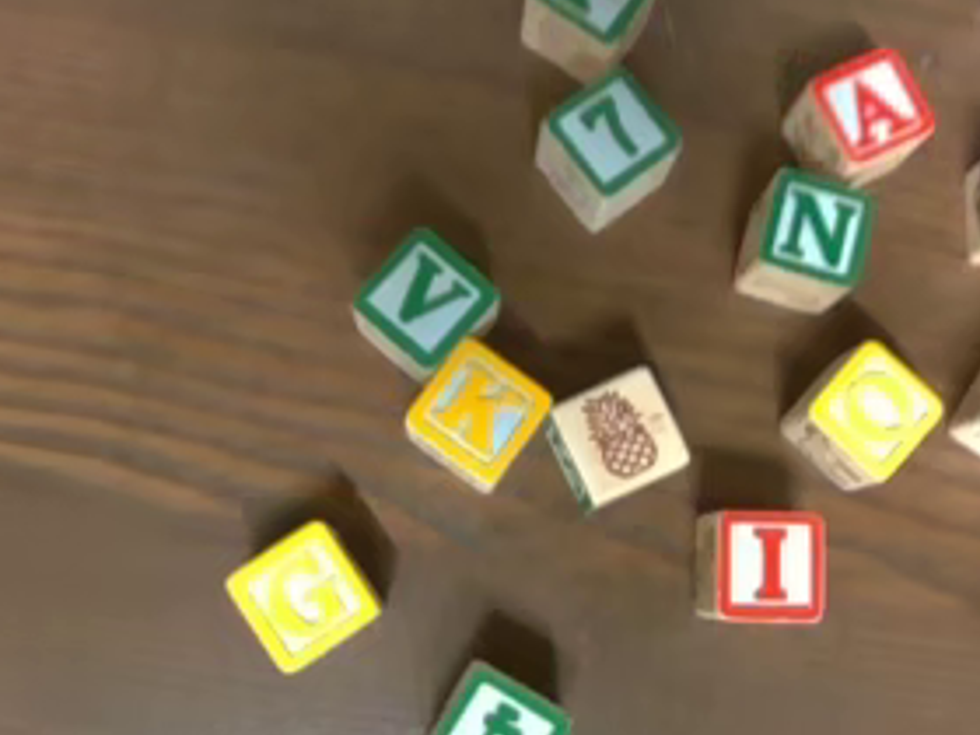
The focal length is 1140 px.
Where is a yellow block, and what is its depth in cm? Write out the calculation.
Pixel: (880, 407)
Edges: (838, 373), (913, 447)
Apparent size = sqrt((913 - 838)^2 + (447 - 373)^2) = 105 px
Physical size: about 2.9 cm
Depth = focal length * physical size / apparent size = 1140 * 2.9 / 105 = 31.5 cm
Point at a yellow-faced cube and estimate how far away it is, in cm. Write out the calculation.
Pixel: (306, 596)
Edges: (253, 630), (352, 564)
Apparent size = sqrt((352 - 253)^2 + (630 - 564)^2) = 119 px
Physical size: about 3.1 cm
Depth = focal length * physical size / apparent size = 1140 * 3.1 / 119 = 29.7 cm
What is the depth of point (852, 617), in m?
0.342
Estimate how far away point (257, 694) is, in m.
0.324
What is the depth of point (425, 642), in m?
0.330
